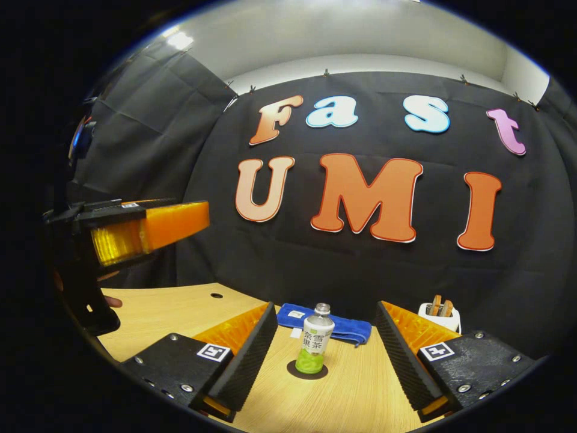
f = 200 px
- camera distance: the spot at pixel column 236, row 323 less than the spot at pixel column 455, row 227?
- Yes
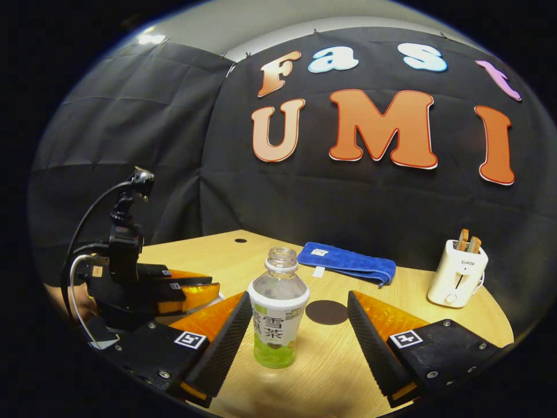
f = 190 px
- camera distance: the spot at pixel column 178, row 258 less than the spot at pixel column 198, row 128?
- Yes
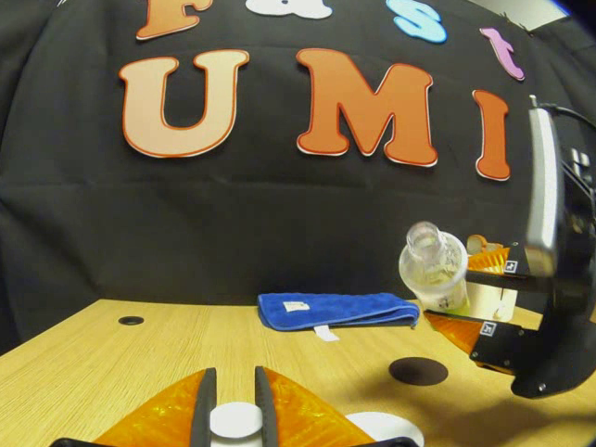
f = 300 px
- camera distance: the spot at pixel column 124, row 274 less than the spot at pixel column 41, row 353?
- No
